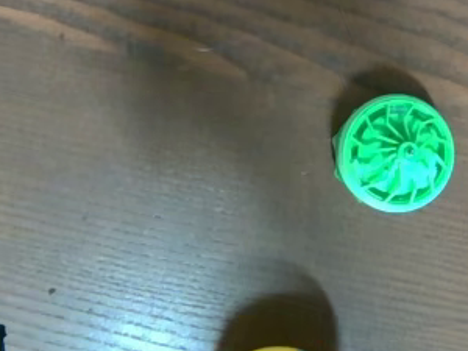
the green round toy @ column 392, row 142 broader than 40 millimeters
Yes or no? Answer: yes
